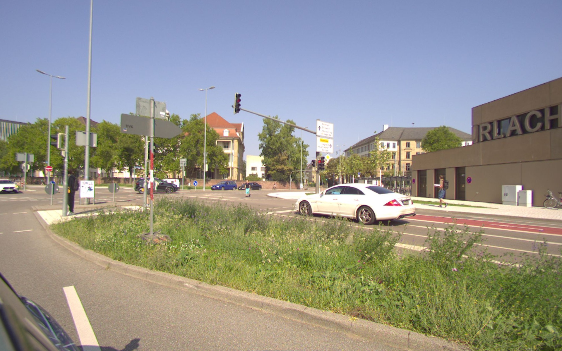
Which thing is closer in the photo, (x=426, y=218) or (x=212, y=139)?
(x=426, y=218)

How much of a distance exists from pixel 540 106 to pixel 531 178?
4416 millimetres

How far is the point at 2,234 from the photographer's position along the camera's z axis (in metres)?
7.93

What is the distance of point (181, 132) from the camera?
611cm

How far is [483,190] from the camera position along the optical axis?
22645 millimetres

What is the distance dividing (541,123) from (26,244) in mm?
25400

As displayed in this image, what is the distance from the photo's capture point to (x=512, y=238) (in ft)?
25.8

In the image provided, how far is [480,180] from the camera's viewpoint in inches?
908

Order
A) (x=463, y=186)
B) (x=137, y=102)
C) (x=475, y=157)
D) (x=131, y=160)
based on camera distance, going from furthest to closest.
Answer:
(x=131, y=160), (x=463, y=186), (x=475, y=157), (x=137, y=102)

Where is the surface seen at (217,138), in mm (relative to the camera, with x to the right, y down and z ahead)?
(-15875, -9552, 78742)

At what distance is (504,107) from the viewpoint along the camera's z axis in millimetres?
20800

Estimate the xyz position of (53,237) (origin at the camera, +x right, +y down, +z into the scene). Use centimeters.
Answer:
(-546, 150, 714)

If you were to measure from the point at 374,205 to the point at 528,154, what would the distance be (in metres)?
16.1

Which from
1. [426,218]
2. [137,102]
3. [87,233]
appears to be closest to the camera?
[137,102]

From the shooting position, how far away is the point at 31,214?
12519mm

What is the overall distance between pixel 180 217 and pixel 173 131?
223 cm

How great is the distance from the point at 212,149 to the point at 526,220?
69.5 m

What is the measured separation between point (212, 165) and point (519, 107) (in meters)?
66.3

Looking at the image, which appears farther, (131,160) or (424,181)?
(131,160)

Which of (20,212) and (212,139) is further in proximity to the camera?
(212,139)

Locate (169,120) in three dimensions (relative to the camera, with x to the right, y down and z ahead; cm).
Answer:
(-219, -108, 597)

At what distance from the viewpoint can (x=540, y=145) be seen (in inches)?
717

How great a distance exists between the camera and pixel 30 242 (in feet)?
22.5
